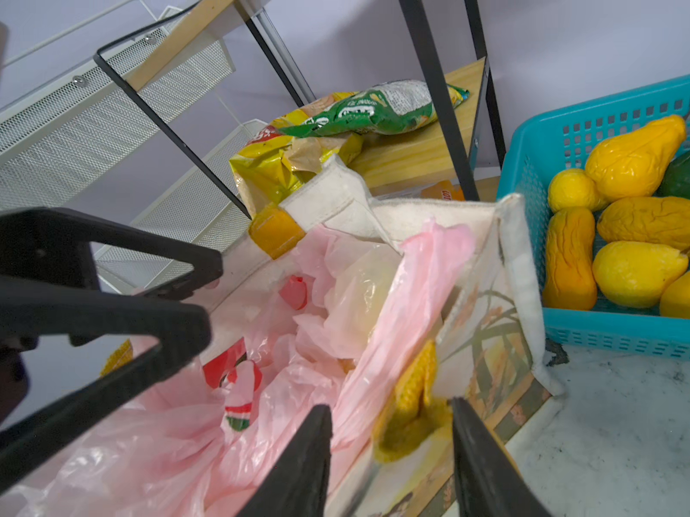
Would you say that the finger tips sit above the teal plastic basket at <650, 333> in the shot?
No
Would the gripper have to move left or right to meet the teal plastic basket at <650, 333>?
Right
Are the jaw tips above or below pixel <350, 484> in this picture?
Above
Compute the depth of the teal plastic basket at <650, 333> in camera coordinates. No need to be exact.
7 in
